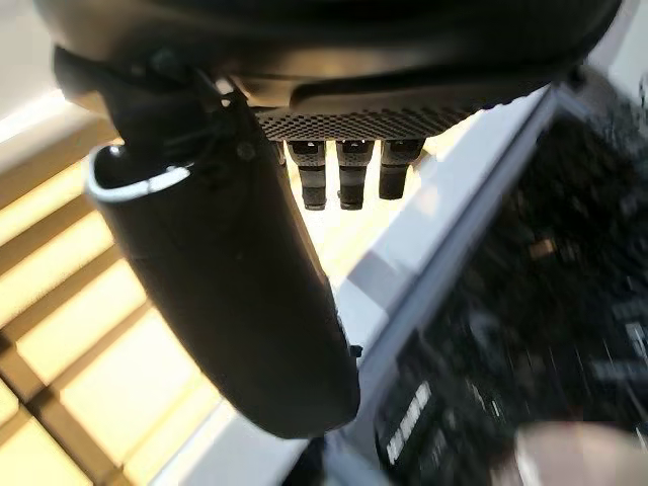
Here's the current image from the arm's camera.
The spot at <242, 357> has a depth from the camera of 6.8 cm.
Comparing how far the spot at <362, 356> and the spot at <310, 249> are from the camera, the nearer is the spot at <310, 249>.
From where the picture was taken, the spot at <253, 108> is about 6.2 cm away.
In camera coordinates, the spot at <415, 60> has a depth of 4.7 cm.
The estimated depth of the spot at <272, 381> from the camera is 7.3 cm.
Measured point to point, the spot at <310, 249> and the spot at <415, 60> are 4.0 cm apart.
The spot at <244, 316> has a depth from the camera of 6.2 cm.
